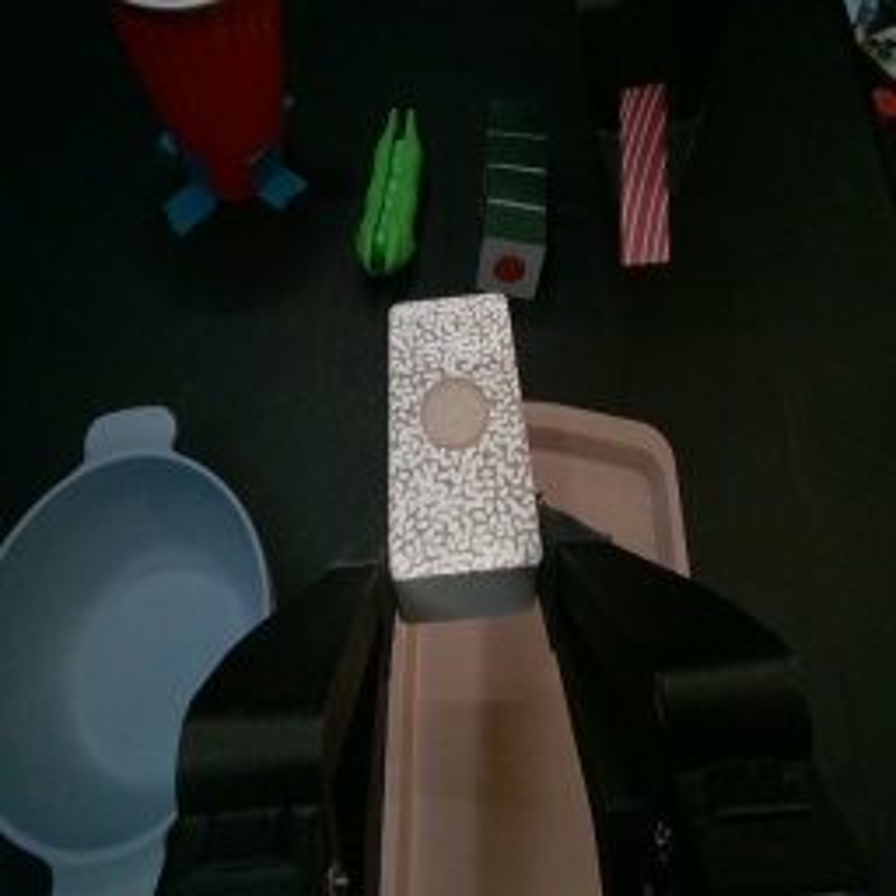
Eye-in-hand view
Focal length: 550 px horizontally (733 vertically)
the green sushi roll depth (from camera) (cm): 33.5
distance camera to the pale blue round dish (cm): 26.4
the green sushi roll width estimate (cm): 3.0
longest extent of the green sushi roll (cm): 10.0
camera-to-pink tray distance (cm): 26.5
